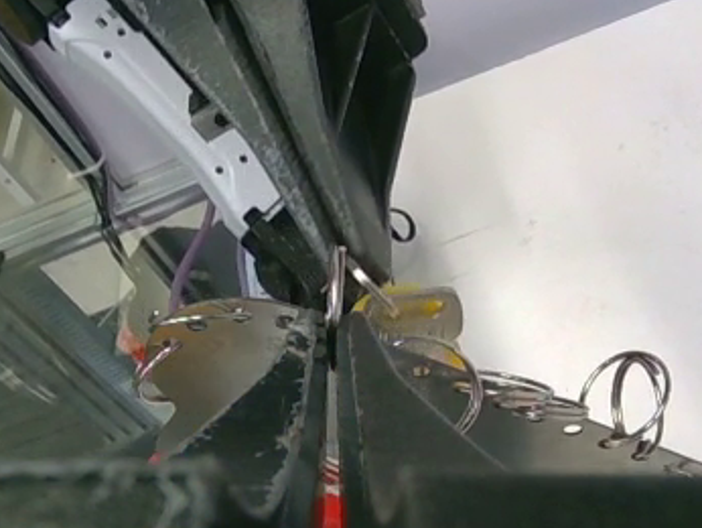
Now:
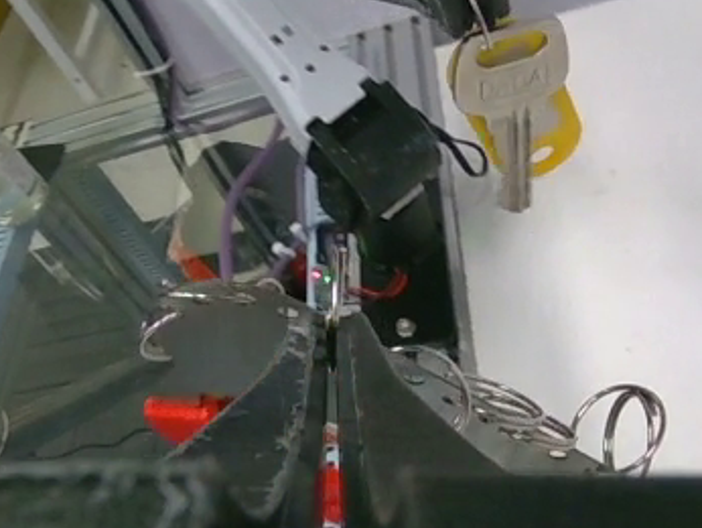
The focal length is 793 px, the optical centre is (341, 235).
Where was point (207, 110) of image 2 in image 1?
[143, 203]
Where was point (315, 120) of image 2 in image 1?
[252, 210]
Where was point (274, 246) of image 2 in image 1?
hidden
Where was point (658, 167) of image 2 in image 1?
[573, 213]
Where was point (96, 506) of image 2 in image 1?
on the gripper
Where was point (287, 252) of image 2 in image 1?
hidden
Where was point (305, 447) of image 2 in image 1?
on the gripper
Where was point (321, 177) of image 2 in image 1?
[259, 260]
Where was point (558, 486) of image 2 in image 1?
on the gripper
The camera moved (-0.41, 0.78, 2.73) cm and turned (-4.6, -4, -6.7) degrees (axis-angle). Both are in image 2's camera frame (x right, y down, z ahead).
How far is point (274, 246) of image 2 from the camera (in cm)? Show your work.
In image 1: hidden, so can't triangulate
Estimated depth ~ 67.0 cm
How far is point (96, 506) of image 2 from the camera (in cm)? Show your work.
In image 1: it moves with the camera, so can't triangulate
Estimated depth ~ 3.3 cm
